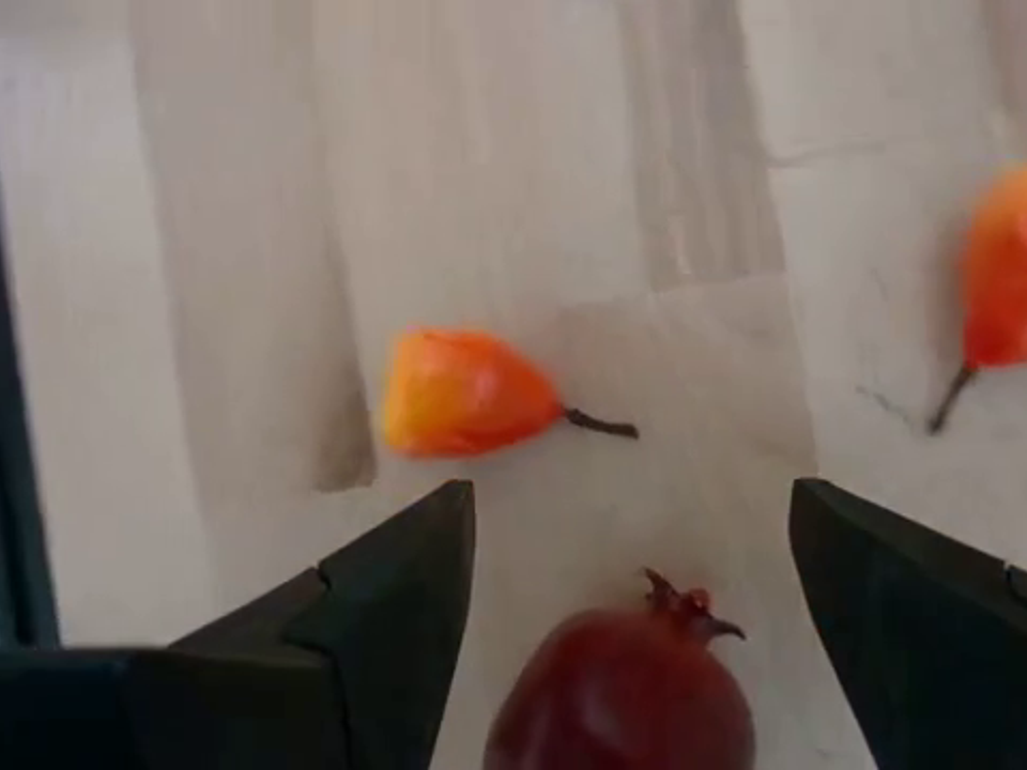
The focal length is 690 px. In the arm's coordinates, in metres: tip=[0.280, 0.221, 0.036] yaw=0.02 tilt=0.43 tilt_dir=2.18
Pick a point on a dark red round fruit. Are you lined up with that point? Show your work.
Dark red round fruit: pixel (625, 702)
Spot straight below the gripper: (655, 480)
Gap right in the image ≈ -0.001 m
Gap up in the image ≈ -0.032 m
Image right, in the arm's axes = (cos(yaw), sin(yaw)) = (cos(0.02), sin(0.02)) = (1.000, 0.020)
Image up, in the arm's axes = (-sin(yaw), cos(yaw)) = (-0.020, 1.000)
Move = gap right × image right + gap up × image up = -0.001 × (1.000, 0.020) + (-0.032) × (-0.020, 1.000) = (0.000, -0.032) m
Goal = tip + move = (0.280, 0.221) + (0.000, -0.032) = (0.280, 0.189) m
Distance to move = √(0.000² + (-0.032)²) = 0.032 m
Lined up (within 0.02 m)? 0.032 ≥ 0.02, so no
